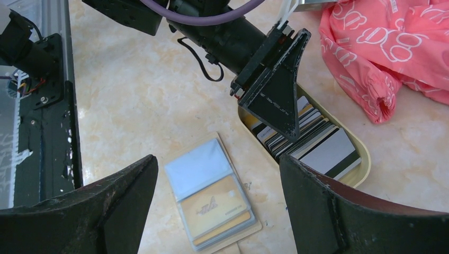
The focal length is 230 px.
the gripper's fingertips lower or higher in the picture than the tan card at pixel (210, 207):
Higher.
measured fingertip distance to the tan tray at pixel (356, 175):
0.230 metres.
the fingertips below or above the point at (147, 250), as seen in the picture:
Above.
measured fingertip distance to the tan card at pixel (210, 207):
0.192 metres.
